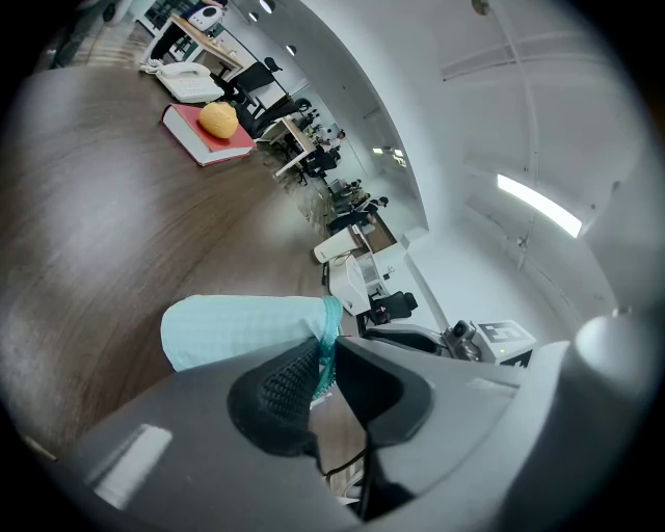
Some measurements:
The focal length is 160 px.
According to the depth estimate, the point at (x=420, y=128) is 1.872 metres from the camera.
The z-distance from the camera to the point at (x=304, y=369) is 0.086 metres.
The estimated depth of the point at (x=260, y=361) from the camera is 0.069 metres.
